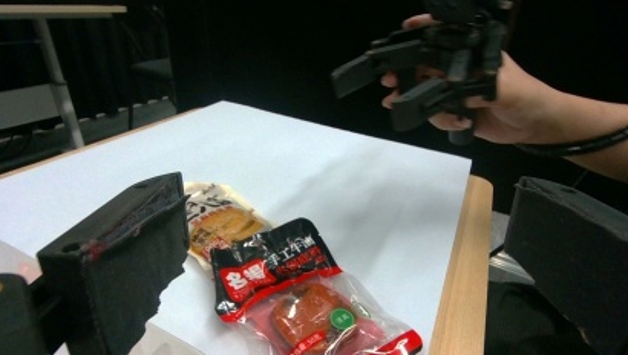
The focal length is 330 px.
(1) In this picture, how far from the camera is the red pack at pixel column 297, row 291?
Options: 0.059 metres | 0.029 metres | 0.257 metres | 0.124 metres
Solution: 0.257 metres
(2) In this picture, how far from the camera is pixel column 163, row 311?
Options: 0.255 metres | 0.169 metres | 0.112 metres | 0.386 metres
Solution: 0.255 metres
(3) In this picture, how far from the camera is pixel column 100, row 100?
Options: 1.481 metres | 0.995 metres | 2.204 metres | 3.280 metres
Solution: 2.204 metres
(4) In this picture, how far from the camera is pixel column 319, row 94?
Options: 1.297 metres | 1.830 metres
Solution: 1.297 metres
